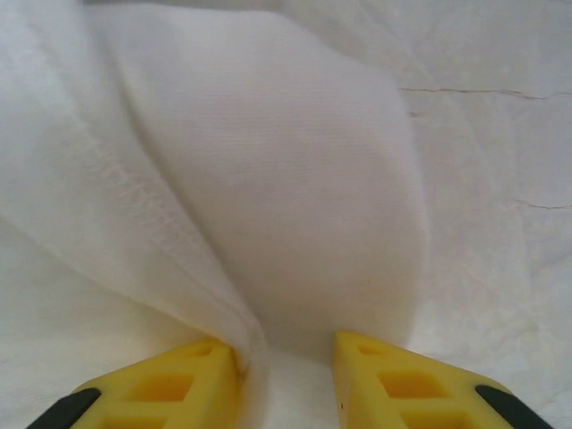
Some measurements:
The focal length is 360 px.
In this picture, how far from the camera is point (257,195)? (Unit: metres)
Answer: 0.085
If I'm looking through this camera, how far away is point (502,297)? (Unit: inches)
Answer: 4.8
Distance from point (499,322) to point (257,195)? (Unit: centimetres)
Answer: 10.0
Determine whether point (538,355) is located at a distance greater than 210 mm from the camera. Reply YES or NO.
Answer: NO.
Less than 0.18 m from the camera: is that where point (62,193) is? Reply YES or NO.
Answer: YES.
